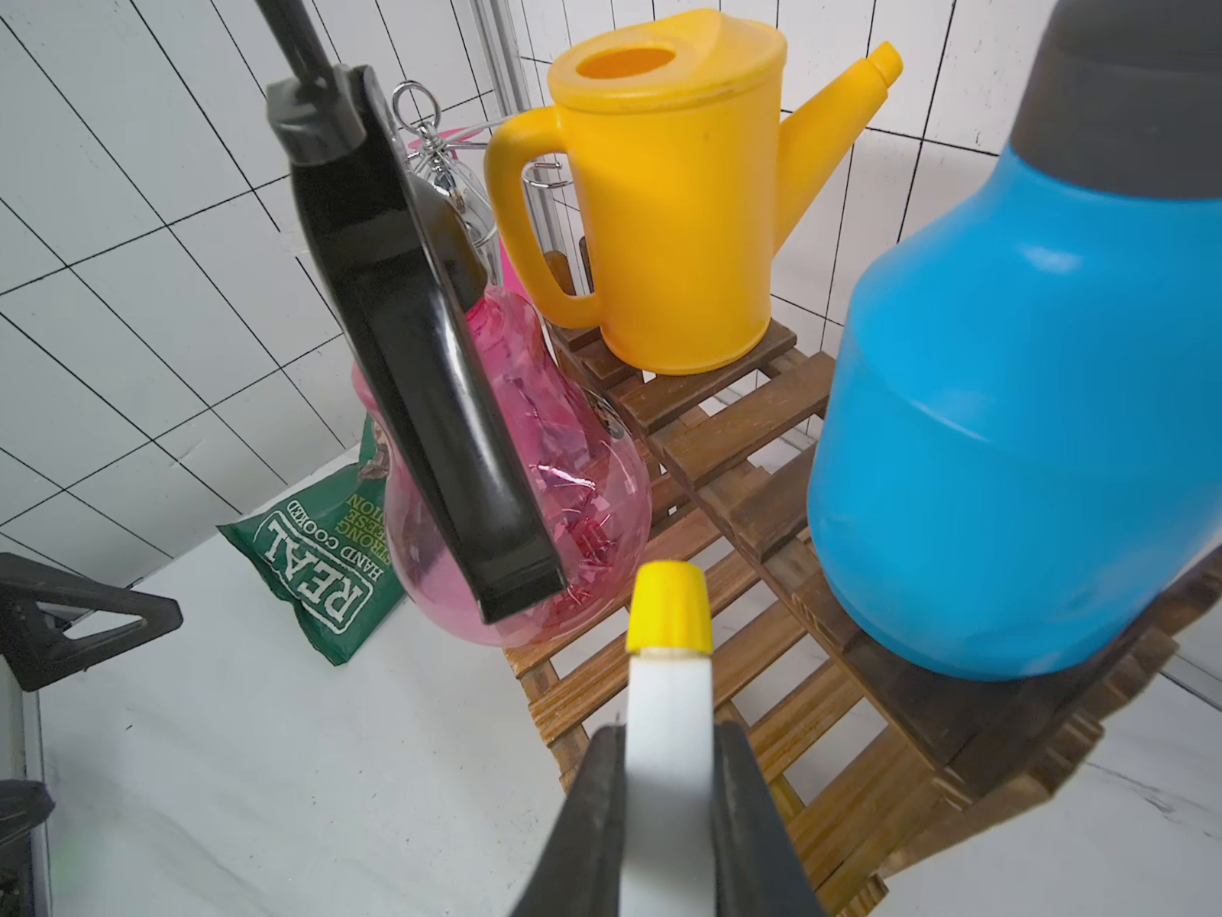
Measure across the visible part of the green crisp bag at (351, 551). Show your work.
Actual span ≈ 14.4 cm
Edge pixels: (305, 488), (392, 608)
Apparent span = sqrt((392 - 305)^2 + (608 - 488)^2) = 148 px
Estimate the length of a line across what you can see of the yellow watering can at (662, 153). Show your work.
Actual span ≈ 12.3 cm
Edge pixels: (552, 96), (795, 222)
Apparent span = sqrt((795 - 552)^2 + (222 - 96)^2) = 274 px
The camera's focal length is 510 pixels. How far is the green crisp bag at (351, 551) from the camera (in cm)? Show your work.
Distance from the camera = focal length * actual span / apparent span = 510 * 14.4 / 148 = 49.6 cm
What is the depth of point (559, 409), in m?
0.245
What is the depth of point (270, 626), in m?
0.514
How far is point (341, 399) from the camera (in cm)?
69.6
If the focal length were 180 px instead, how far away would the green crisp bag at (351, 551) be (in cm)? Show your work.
Distance from the camera = focal length * actual span / apparent span = 180 * 14.4 / 148 = 17.5 cm
